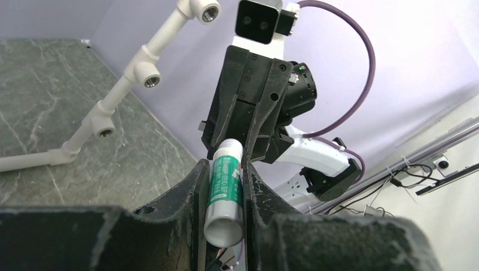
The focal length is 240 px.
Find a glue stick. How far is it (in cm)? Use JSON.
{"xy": [223, 228], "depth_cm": 4.1}
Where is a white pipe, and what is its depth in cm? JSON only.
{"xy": [12, 163], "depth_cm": 43.8}
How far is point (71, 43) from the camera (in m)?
0.776
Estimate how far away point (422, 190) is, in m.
0.624
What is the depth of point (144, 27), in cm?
81.7
